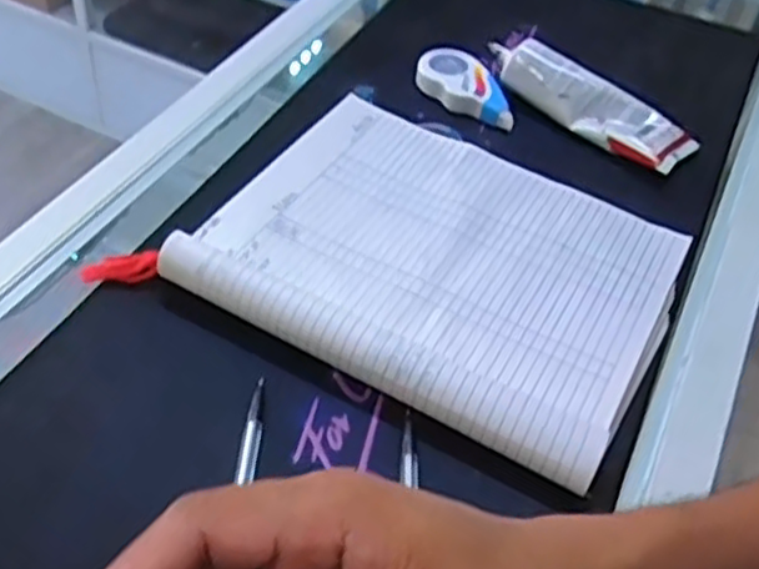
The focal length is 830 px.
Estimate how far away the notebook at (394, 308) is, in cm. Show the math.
Opposite edges: (165, 238), (604, 457)
Actual size ~ 28.5 cm
Size in pixels = sqrt((604 - 165)**2 + (457 - 238)**2) = 491 px
Distance from the camera = focal length * actual size / size in pixels = 830 * 28.5 / 491 = 48.2 cm
